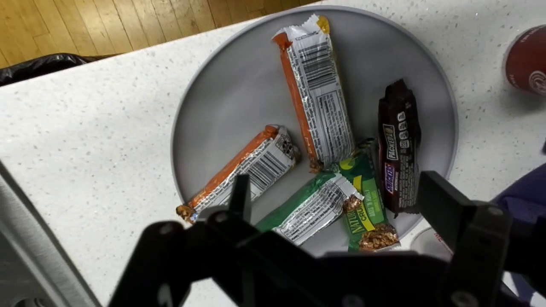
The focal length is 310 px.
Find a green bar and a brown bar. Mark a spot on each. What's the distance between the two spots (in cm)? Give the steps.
Green bar: pixel (308, 209), depth ~ 28.2 cm
Brown bar: pixel (398, 149), depth ~ 27.2 cm
Difference in the image plane ~ 9.4 cm
Depth difference = 28.2 - 27.2 = 1.0 cm
Straight-line distance = sqrt(difference in the image plane**2 + depth difference**2) = sqrt(9.4**2 + 1.0**2) = 9.5 cm
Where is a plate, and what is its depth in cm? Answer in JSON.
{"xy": [239, 102], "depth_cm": 27.3}
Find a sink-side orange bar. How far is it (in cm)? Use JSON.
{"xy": [255, 169], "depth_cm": 28.0}
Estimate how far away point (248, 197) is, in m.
0.143
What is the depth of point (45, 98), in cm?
26.4
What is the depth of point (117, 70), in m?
0.259
